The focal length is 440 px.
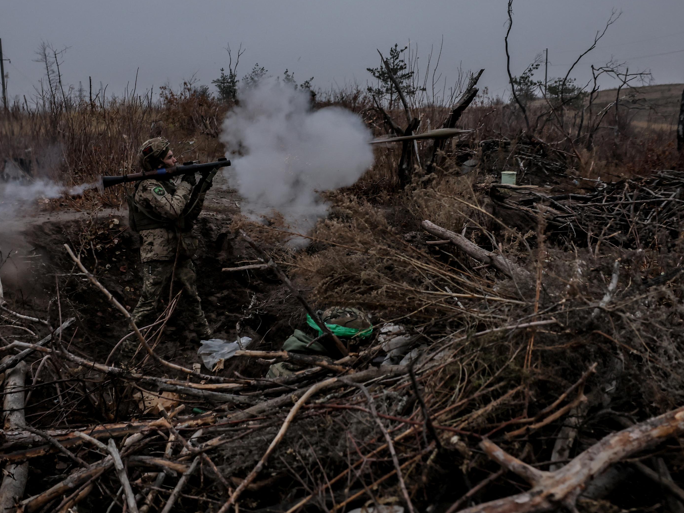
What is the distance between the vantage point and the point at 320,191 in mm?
6792

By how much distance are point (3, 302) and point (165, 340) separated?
259cm

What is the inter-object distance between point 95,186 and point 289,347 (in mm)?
5233

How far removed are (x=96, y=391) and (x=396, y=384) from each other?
1904 millimetres

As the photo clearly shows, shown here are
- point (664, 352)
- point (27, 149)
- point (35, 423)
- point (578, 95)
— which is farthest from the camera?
point (578, 95)

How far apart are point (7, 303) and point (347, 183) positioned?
4.98 meters

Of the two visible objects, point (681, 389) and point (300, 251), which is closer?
point (681, 389)

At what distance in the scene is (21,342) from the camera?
2.00m

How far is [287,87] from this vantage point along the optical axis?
7407 mm

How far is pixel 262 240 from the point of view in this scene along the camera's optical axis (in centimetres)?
569

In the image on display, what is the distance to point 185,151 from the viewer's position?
26.9 ft

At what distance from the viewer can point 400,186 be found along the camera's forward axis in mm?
7574

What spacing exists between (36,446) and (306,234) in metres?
4.30

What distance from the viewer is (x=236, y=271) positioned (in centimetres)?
600

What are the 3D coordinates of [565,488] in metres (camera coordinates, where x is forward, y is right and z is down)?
(1.35, 0.65, 0.68)

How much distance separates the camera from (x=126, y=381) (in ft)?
7.43

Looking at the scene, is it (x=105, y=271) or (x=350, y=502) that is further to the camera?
(x=105, y=271)

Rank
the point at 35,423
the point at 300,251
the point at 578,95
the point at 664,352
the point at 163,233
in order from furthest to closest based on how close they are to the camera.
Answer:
the point at 578,95, the point at 300,251, the point at 163,233, the point at 35,423, the point at 664,352

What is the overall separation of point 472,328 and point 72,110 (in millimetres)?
8647

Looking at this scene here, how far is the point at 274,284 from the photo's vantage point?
5735 mm

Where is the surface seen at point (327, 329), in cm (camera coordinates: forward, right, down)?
(257, -9, 43)

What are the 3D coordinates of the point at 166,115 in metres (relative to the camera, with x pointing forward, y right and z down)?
(9.51, -3.94, -3.15)

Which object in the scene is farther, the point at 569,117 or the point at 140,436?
the point at 569,117
